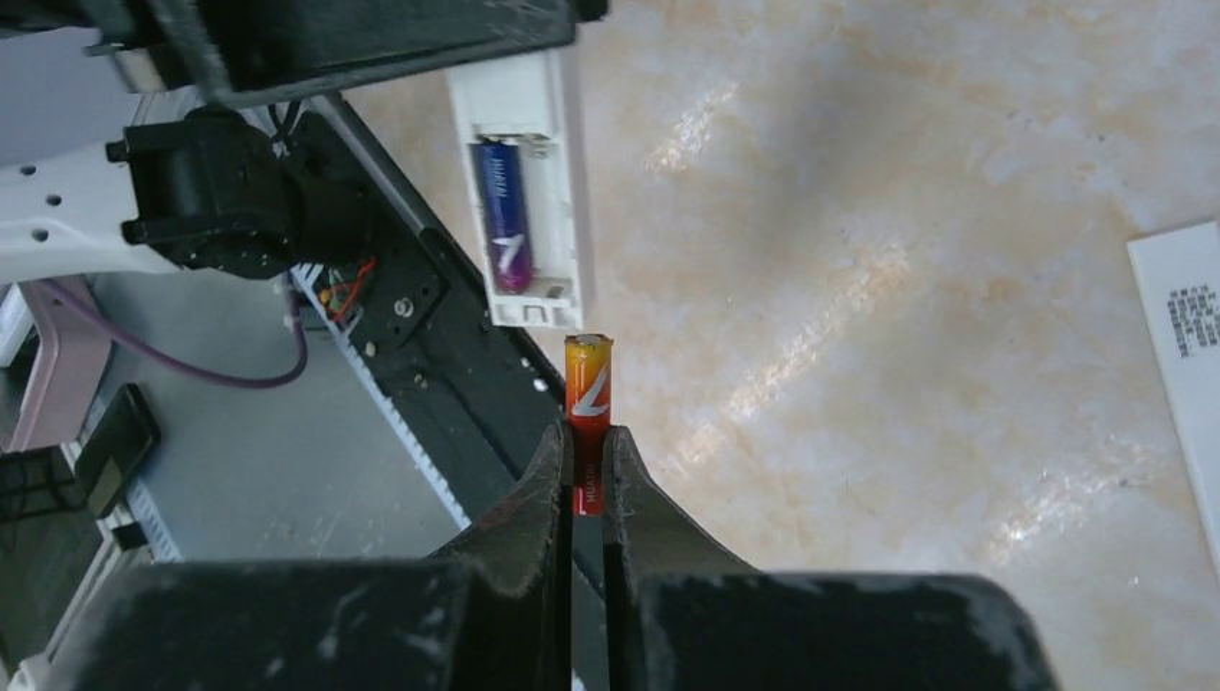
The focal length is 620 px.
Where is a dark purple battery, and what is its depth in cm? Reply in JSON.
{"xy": [497, 157], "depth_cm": 16.2}
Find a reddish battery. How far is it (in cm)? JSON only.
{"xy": [586, 349], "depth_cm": 13.5}
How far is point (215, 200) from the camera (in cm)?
34.1
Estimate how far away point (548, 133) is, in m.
0.15
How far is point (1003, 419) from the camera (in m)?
0.28
